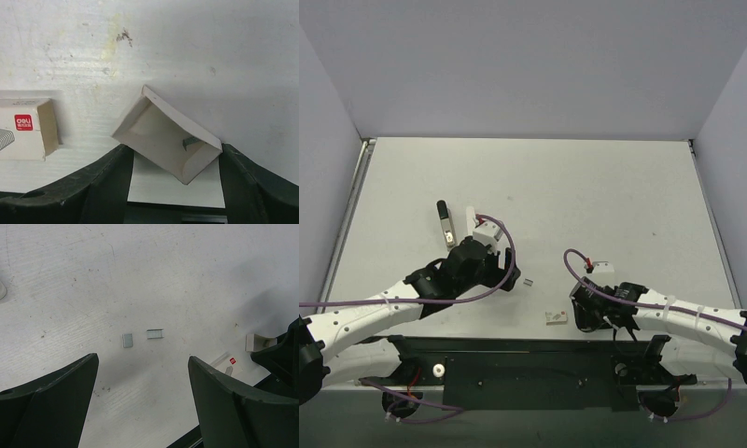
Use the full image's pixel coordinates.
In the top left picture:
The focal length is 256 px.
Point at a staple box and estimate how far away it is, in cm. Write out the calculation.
Pixel: (13, 131)
Edges: (16, 100), (16, 159)
Apparent size = 159 − 100 = 59 px
Actual size ≈ 3.1 cm
Depth = focal length × actual size / apparent size = 256 × 3.1 / 59 = 13.5 cm
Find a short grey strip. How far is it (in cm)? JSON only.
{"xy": [190, 142], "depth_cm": 14.2}
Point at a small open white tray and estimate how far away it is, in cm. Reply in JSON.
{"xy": [163, 131], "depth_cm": 13.9}
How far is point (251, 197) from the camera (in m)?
0.084
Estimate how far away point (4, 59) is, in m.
0.129
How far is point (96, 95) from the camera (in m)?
0.136
